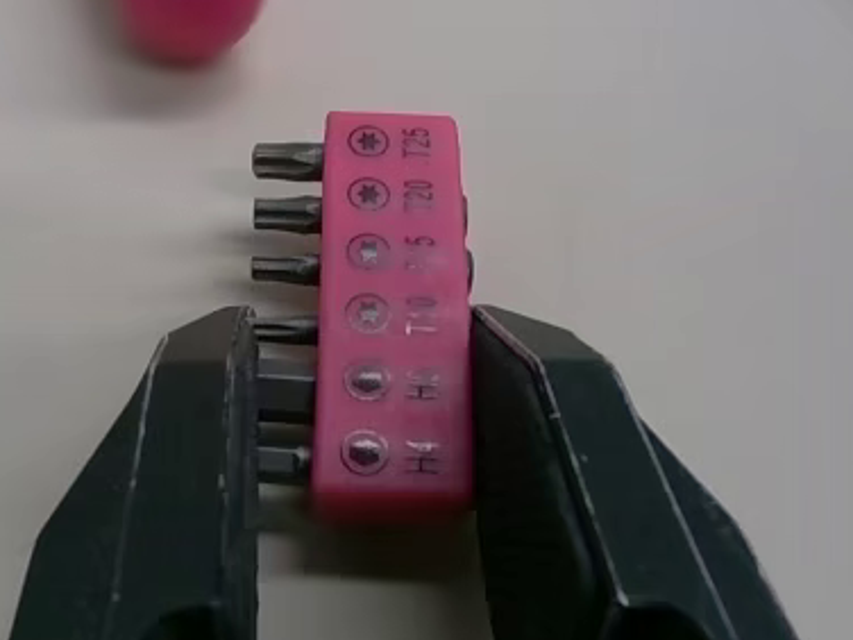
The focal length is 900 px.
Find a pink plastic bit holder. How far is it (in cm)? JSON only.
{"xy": [389, 205], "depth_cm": 9.8}
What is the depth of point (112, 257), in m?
0.107
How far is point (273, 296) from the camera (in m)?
0.105
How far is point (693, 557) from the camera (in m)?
0.062
